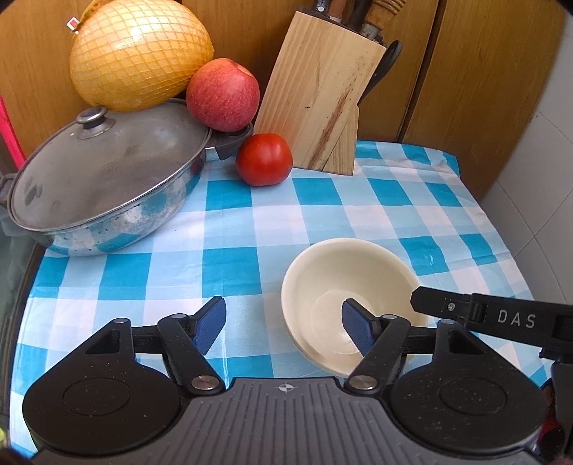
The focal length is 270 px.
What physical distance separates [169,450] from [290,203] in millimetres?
299

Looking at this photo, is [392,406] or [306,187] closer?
[392,406]

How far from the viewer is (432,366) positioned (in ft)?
0.202

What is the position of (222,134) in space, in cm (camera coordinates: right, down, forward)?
(-7.3, -12.4, 28.5)

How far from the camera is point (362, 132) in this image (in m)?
0.435

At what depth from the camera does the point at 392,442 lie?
0.132 ft

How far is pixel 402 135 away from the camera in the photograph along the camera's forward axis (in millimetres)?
441

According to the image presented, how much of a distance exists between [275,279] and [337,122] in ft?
0.687

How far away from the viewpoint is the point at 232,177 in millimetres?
343

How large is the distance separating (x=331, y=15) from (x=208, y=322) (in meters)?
0.356

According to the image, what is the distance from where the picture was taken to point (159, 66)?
197 millimetres

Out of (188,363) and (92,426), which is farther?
(188,363)

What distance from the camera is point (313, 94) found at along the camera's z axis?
28.5cm

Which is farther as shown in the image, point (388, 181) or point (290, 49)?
point (388, 181)

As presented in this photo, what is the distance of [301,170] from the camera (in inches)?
14.48

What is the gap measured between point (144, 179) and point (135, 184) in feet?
0.044

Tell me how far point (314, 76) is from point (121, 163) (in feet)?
0.902

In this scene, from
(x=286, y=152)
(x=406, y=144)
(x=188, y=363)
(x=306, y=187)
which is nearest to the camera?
(x=188, y=363)

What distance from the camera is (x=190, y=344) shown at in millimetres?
78

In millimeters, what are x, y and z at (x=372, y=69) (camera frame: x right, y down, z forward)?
(100, -200, 251)

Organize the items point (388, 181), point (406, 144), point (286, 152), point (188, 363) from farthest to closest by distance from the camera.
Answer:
point (406, 144) > point (388, 181) > point (286, 152) > point (188, 363)

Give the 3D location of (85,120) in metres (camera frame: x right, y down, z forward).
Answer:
(-0.210, -0.127, 0.200)

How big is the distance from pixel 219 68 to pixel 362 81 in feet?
0.536
